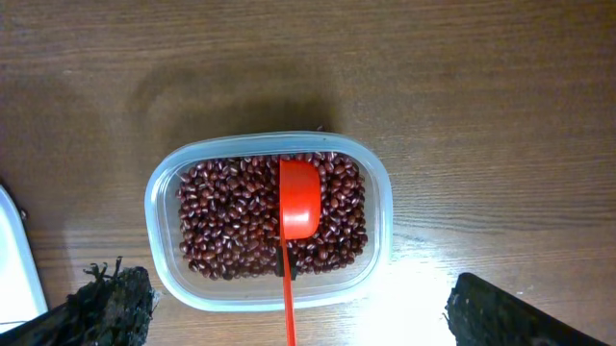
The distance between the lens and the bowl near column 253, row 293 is 0.222 meters.
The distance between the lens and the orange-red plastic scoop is 0.209 meters.
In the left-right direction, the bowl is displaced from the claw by 0.037 meters to the left.
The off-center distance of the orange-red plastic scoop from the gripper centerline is 0.004 meters to the left.
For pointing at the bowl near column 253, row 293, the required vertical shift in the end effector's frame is down.
